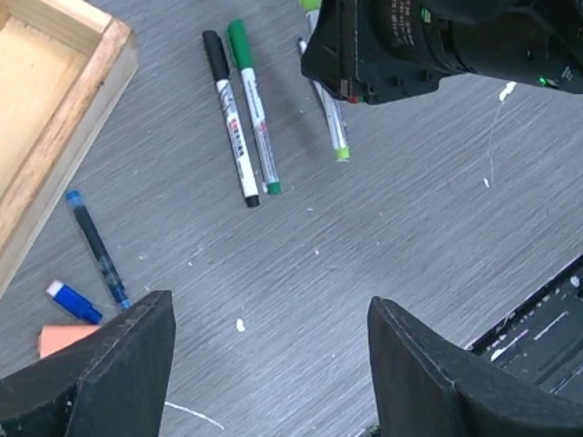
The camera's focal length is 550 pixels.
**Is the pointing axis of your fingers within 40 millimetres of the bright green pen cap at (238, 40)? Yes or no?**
No.

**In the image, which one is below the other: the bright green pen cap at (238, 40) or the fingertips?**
In the image, the fingertips are below the bright green pen cap at (238, 40).

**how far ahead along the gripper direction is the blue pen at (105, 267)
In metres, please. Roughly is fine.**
0.14 metres or so.

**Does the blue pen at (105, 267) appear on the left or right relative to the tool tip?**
Confirmed: left.

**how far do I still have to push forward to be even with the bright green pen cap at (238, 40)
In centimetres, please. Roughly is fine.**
30 centimetres more.

